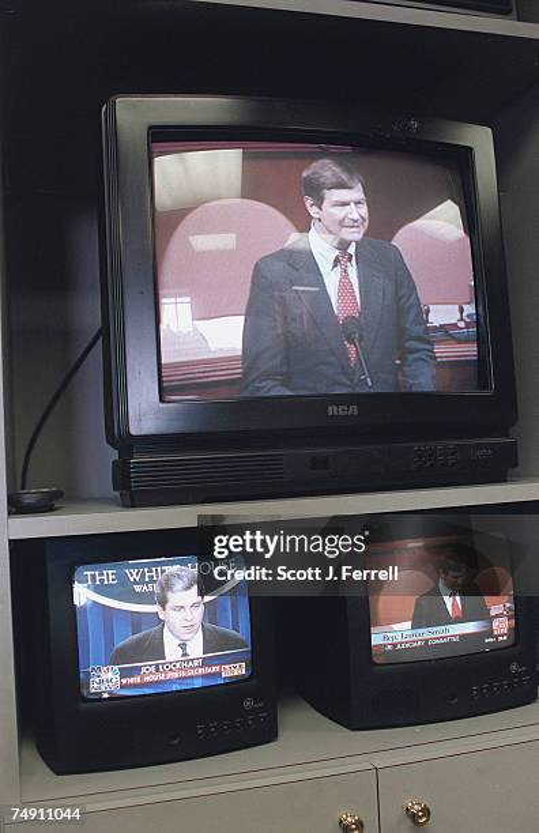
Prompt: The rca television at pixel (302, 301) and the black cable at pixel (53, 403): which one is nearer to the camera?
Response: rca television

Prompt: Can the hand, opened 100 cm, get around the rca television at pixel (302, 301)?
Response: yes

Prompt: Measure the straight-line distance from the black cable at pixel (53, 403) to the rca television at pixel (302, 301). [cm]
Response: 49.7

